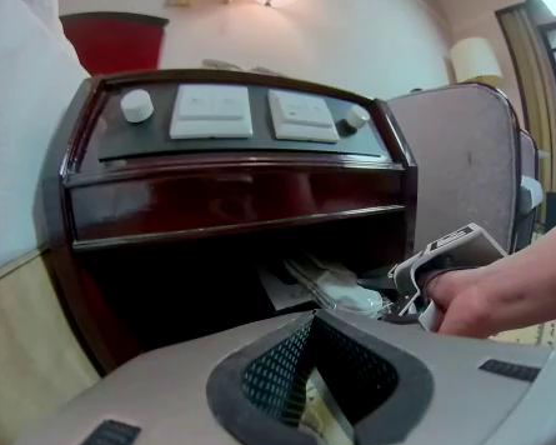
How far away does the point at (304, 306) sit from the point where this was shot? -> Looks like 339 mm.
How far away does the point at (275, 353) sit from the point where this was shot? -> Looks like 75 mm.
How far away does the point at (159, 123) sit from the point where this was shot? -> Looks like 182 mm.
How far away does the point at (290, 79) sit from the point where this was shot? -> Looks like 244 mm.
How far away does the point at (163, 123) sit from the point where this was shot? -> Looks like 183 mm.
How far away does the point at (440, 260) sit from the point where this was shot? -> Looks like 156 mm.
